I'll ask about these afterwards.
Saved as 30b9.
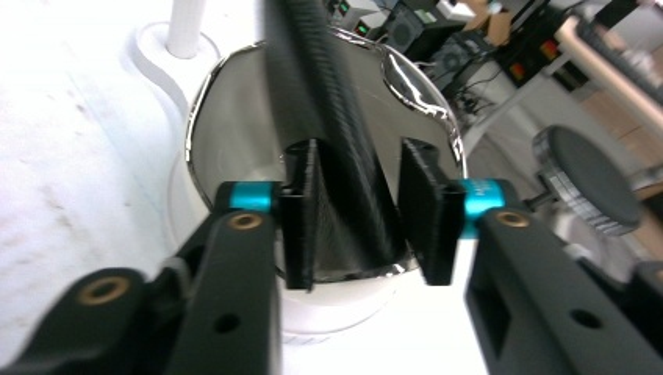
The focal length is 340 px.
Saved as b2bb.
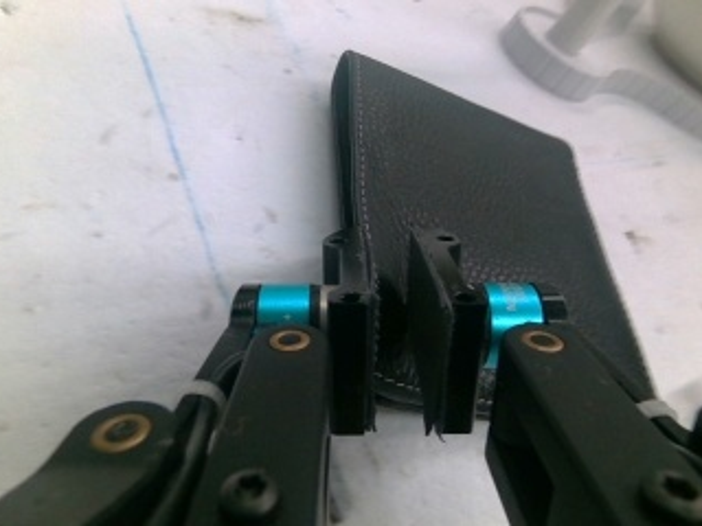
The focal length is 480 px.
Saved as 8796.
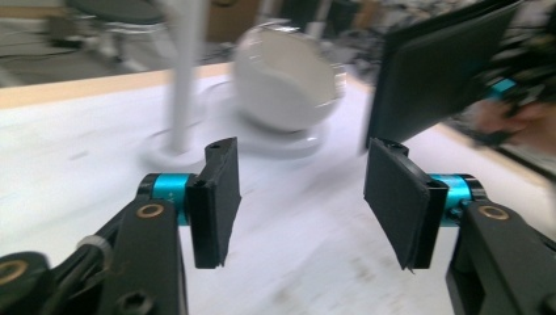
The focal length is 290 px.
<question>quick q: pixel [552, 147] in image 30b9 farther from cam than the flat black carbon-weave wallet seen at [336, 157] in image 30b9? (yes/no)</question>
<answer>yes</answer>
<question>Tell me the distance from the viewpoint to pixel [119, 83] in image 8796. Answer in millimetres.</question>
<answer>360</answer>
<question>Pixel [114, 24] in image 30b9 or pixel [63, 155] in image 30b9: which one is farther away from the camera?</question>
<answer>pixel [114, 24] in image 30b9</answer>
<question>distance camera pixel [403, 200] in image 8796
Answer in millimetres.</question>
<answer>84</answer>
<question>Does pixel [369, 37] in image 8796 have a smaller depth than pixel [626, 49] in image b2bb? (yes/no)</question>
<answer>no</answer>
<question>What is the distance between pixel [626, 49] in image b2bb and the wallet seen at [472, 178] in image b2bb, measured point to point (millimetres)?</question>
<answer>210</answer>
